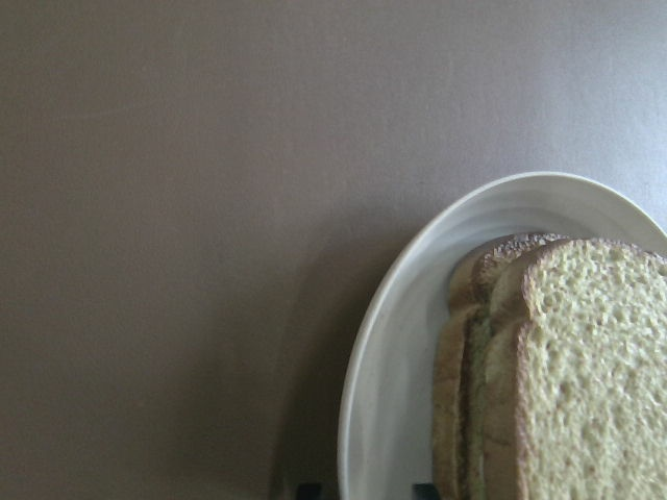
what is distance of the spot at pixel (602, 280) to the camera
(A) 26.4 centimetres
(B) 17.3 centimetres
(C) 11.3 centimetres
B
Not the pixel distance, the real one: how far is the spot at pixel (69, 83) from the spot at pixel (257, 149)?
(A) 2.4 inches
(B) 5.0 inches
A
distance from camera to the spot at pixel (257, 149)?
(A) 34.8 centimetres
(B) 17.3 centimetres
B
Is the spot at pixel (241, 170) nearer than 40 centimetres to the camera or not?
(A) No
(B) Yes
B
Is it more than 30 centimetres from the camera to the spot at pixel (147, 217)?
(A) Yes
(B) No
B
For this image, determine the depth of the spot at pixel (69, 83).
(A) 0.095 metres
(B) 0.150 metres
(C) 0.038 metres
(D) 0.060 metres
B
